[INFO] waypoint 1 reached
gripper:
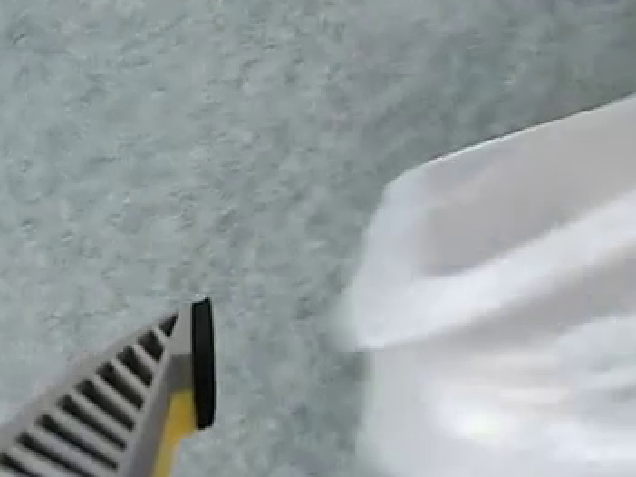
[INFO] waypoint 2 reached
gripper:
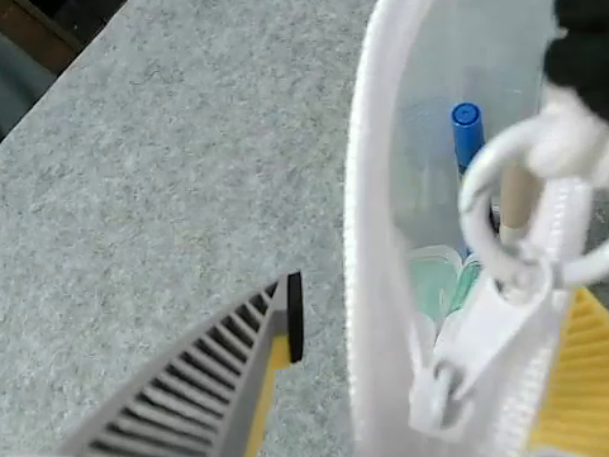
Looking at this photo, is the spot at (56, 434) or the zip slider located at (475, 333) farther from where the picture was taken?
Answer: The spot at (56, 434) is deeper.
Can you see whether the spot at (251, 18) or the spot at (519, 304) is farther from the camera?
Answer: The spot at (251, 18) is deeper.
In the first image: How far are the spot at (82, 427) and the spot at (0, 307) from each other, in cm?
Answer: Around 22.2 centimeters.
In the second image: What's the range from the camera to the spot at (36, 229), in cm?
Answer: 40.6 centimeters from the camera.
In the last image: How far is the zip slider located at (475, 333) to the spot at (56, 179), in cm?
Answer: 37.0 centimeters
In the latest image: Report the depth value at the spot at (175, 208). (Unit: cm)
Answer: 37.0 centimeters, roughly.
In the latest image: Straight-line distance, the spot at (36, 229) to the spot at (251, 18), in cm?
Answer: I'd say 20.8 centimeters.
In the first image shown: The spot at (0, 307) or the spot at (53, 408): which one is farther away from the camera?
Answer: The spot at (0, 307) lies farther out.
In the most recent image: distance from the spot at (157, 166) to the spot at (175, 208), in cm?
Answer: Close to 3.5 centimeters.
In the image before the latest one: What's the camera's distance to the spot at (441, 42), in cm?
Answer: About 29.5 centimeters.
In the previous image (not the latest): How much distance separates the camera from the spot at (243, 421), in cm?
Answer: Around 26.5 centimeters.
